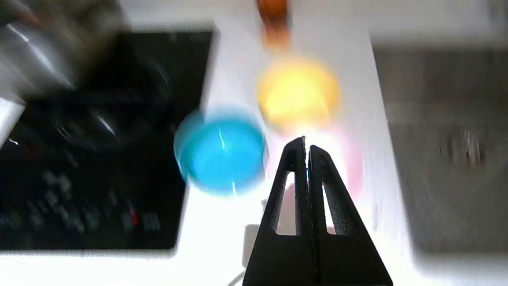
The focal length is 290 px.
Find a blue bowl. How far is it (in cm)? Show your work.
Location: (219, 146)
Opposite edges: (174, 154), (263, 157)
Size in pixels = √((263 - 174)² + (157 - 154)²) = 89 px
True size ≈ 11.6 cm
Distance = focal length × true size / size in pixels = 290 × 11.6 / 89 = 37.8 cm
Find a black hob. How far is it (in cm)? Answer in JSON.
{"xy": [90, 185], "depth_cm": 38.9}
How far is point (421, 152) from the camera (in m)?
0.40
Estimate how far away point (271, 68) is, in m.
0.48
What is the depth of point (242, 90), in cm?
46.0
